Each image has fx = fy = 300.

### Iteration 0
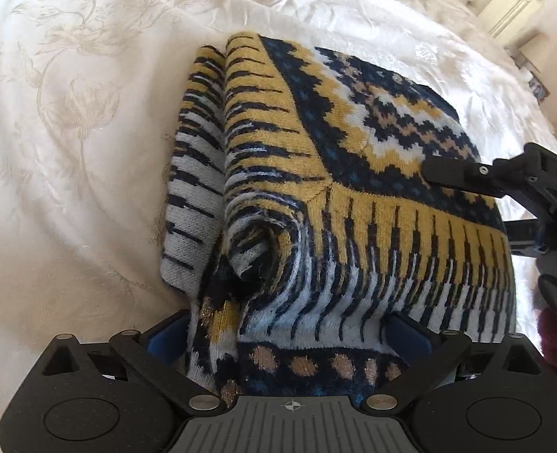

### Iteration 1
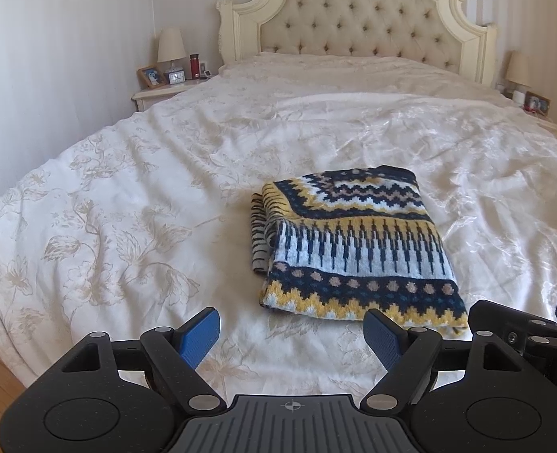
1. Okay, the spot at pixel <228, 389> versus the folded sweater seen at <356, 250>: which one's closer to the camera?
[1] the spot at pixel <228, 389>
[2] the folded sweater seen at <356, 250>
1
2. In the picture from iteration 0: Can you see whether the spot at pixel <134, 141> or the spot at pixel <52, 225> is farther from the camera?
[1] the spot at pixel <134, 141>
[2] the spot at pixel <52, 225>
1
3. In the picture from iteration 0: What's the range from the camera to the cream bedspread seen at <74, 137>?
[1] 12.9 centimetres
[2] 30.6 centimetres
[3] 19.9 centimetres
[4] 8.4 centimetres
1
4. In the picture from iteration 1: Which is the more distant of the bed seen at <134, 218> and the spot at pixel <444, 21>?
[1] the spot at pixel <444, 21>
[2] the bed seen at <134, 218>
1
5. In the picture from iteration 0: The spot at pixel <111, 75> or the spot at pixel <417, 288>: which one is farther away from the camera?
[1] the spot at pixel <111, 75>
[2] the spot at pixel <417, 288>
1
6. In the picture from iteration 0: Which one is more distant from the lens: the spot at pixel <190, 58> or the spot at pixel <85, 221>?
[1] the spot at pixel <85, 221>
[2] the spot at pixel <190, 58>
2
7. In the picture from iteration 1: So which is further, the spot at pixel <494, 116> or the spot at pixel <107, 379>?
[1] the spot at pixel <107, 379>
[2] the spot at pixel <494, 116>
2
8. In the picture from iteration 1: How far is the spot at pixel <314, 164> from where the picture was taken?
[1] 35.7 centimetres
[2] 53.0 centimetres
2
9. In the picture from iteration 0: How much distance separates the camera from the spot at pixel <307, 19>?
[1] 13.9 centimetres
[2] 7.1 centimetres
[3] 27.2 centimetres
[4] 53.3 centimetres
3
